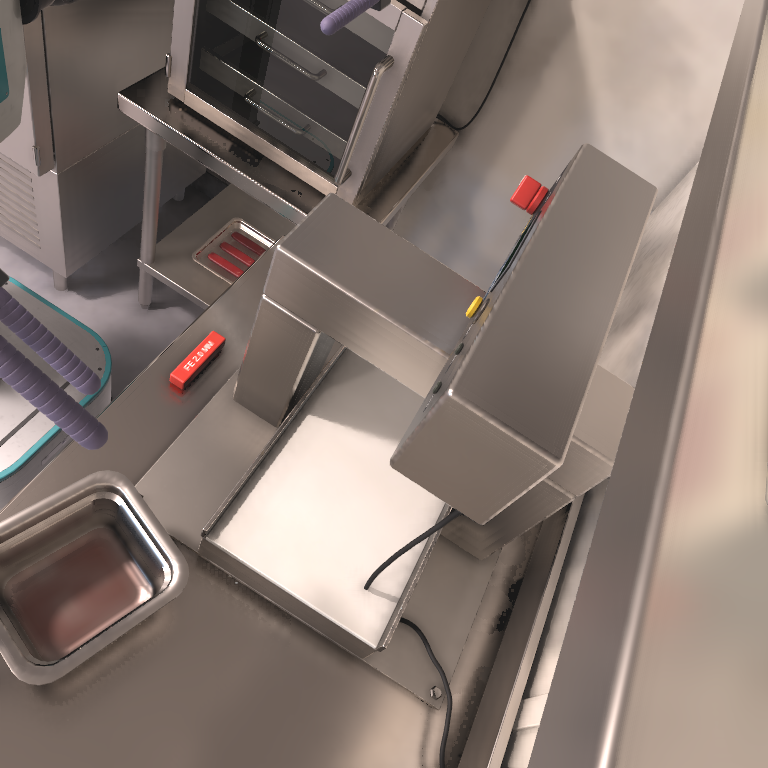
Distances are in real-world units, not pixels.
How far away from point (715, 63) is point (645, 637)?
1.620 m

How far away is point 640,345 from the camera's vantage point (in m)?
1.126

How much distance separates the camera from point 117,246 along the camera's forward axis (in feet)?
6.828

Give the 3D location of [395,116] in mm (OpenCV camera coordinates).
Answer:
(23, -529, 1268)

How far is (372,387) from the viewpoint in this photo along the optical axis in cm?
91.1

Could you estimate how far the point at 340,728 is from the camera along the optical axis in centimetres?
73.0

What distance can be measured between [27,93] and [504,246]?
126.8 centimetres

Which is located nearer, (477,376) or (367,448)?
(477,376)

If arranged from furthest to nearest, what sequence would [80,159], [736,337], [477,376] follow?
1. [80,159]
2. [477,376]
3. [736,337]

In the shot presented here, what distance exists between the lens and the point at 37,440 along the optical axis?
1.417 meters

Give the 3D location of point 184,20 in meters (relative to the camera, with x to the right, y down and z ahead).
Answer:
(-0.394, -0.718, 1.267)

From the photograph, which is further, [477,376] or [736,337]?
[477,376]

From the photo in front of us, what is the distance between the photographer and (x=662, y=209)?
5.191 ft

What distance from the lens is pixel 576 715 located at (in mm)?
110

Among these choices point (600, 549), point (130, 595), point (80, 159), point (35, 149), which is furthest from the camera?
point (80, 159)

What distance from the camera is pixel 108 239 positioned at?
1.899 meters

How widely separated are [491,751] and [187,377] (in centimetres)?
58.9

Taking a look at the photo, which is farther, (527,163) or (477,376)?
(527,163)

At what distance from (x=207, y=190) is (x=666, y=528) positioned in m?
2.404

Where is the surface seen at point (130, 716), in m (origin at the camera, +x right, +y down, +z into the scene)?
(-0.264, 0.347, 0.669)

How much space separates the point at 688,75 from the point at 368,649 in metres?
1.391

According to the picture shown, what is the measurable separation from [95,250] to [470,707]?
1.637m

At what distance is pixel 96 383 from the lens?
0.463 meters
